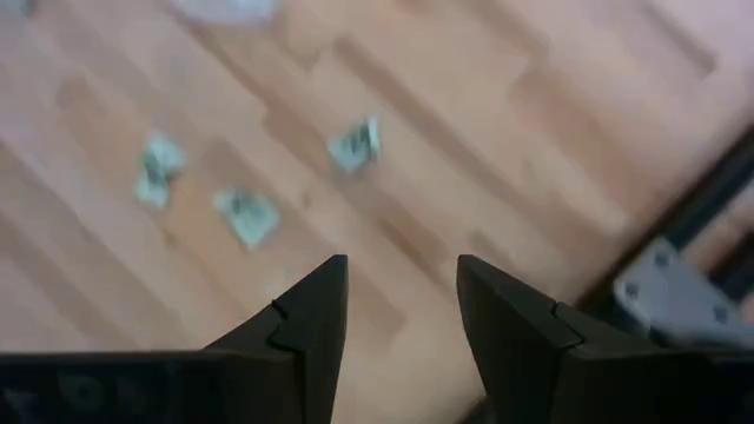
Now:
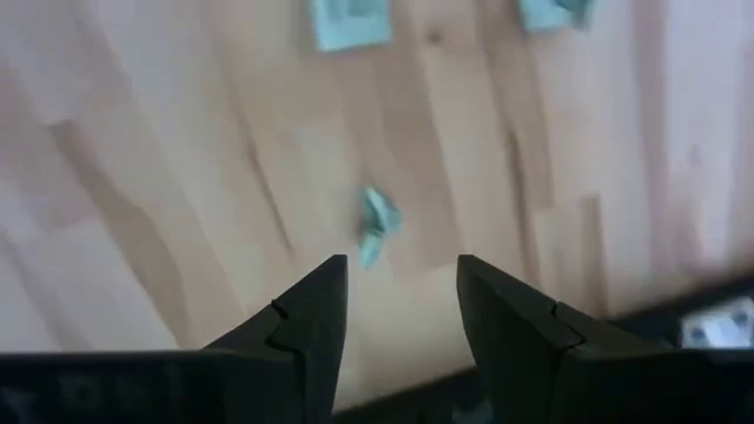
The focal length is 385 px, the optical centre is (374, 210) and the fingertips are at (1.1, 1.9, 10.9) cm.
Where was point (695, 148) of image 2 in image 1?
[527, 162]
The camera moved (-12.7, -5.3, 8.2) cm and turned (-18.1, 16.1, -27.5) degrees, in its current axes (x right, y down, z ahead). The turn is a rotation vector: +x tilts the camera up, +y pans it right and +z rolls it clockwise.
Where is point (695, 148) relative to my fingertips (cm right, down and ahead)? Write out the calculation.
Same point in image 1: (527, 162)
Lens distortion: small
Corrected for the turn = (527, 162) rotated by (18.1, -16.1, 27.5) degrees = (453, 95)
Shift in x = 453 - 695 = -242 px
Pixels from centre = 453 - 374 = 79 px
Depth = (focal length × move right - pixels from centre × move ahead) / shift = (385 × (-12.7) - 79 × 8.2) / (-242) = (-4889.5 - 647.8) / (-242) = -5537.3 / (-242) = 22.9 cm
Right of the camera ≈ 19.4 cm
Down from the camera ≈ -3.7 cm
From the fingertips = (right, down, depth) - fingertips = (19.4, -3.7, 22.9) - (1.1, 1.9, 10.9) = (18.3, -5.6, 12.0) cm
Is that point where the fingertips would close? no
